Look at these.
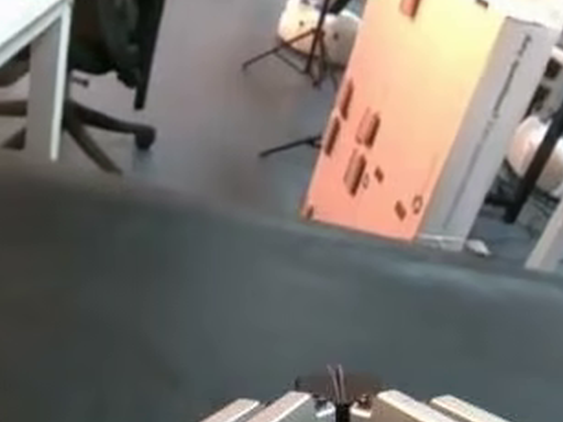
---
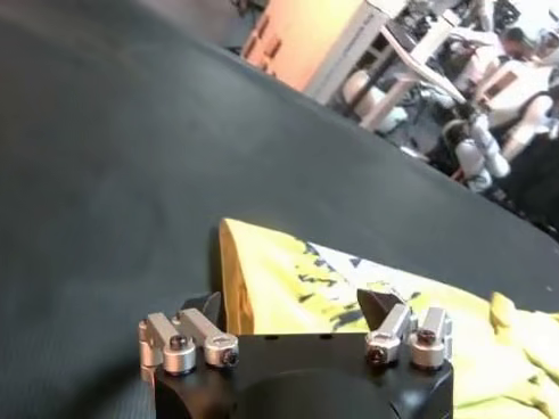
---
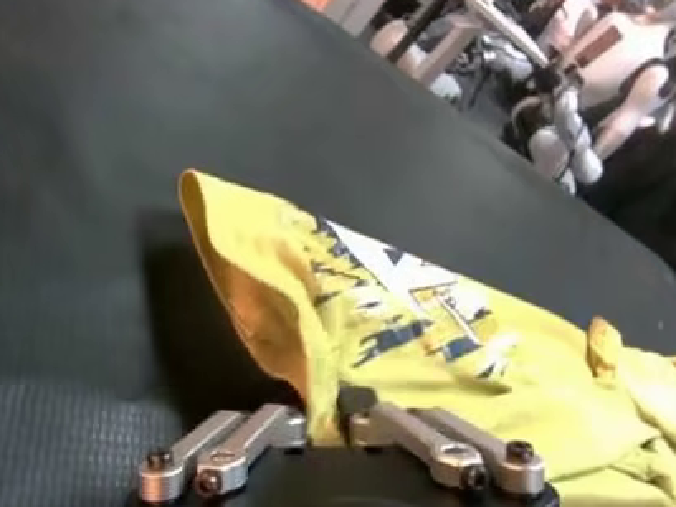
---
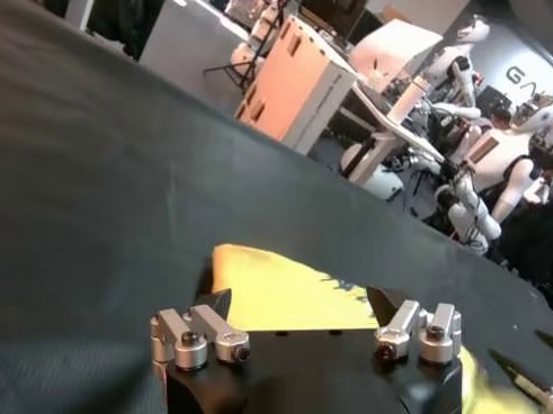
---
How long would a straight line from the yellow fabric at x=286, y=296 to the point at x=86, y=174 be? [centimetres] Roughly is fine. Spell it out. Twenty centimetres
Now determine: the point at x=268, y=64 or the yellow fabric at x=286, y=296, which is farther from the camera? The point at x=268, y=64
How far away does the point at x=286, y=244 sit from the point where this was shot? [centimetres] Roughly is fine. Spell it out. Forty centimetres
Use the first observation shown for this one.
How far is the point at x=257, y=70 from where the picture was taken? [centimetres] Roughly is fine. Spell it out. Three hundred seventeen centimetres
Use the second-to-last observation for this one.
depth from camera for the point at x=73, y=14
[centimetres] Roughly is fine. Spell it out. Twenty-eight centimetres
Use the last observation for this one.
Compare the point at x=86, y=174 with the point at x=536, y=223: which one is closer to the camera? The point at x=86, y=174
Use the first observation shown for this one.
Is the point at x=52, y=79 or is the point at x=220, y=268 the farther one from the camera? The point at x=52, y=79
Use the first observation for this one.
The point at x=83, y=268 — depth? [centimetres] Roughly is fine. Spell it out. Thirty-one centimetres
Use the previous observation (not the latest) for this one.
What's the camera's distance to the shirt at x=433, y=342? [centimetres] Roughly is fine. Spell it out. Twenty-nine centimetres
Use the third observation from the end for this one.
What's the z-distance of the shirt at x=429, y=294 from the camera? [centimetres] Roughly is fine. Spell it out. Forty centimetres
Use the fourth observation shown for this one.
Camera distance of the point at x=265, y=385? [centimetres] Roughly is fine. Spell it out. Fourteen centimetres
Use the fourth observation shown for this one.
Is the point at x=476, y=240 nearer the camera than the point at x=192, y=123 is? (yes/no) No
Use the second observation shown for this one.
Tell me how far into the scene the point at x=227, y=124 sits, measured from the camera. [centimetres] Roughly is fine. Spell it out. Forty-one centimetres
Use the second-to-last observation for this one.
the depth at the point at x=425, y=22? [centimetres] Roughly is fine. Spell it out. Two hundred thirty-six centimetres
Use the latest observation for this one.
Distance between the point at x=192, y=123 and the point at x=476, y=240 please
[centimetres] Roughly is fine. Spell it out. Two hundred thirteen centimetres
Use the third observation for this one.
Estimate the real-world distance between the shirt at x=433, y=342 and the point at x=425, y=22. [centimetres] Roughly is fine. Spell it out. Two hundred thirty-three centimetres
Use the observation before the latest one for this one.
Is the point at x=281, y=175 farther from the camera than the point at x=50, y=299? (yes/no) Yes
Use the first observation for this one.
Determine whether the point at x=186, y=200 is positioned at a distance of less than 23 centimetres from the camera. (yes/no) No
